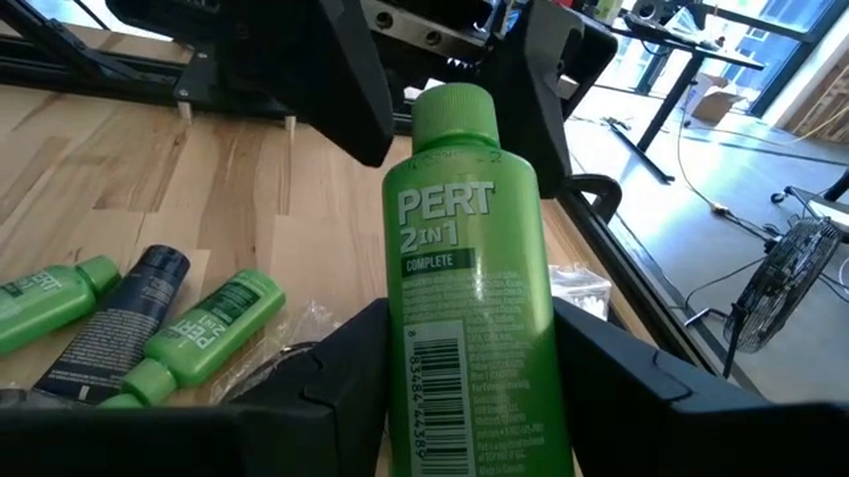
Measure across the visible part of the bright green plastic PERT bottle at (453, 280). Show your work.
Physical size ~ 3.4 cm
Opposite edges: (387, 283), (546, 278)
Size in the image = sqrt((546 - 387)**2 + (283 - 278)**2) = 159 px
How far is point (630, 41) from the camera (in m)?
3.386
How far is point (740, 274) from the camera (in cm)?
209.0
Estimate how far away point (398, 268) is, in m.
0.094
